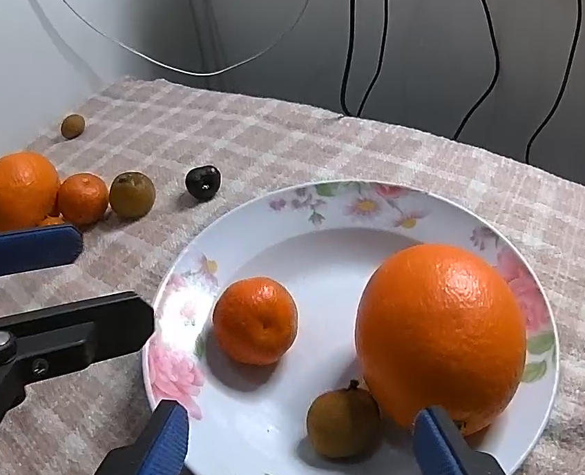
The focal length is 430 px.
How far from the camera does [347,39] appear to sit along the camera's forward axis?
1.509 ft

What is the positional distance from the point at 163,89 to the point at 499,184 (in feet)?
1.19

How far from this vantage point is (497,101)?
403 mm

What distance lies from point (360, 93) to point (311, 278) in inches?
13.70

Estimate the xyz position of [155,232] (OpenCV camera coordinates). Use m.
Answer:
(-0.091, -0.005, 0.275)

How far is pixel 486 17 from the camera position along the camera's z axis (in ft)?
1.16

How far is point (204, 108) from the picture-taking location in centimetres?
39.8

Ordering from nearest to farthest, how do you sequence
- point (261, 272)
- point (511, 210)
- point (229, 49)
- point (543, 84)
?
point (261, 272) → point (511, 210) → point (543, 84) → point (229, 49)

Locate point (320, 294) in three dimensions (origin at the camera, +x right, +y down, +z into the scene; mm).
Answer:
(14, 29, 215)

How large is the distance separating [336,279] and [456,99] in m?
0.32

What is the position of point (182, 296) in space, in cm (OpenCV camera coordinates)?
(-5.1, 2.7, 19.3)

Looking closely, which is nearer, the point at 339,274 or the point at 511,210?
the point at 339,274

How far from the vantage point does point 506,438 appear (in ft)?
0.42

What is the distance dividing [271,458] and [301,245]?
0.11 m

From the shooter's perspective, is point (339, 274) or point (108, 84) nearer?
point (339, 274)

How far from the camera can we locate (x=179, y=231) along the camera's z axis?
10.73 inches

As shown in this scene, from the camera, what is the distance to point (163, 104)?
424 mm

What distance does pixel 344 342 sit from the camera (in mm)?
193

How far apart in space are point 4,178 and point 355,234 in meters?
0.24

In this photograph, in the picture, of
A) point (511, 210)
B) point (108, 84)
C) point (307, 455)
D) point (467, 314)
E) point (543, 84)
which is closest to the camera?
point (467, 314)

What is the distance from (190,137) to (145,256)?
0.462 feet

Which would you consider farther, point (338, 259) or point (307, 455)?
point (338, 259)

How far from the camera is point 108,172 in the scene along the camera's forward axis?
0.34 metres
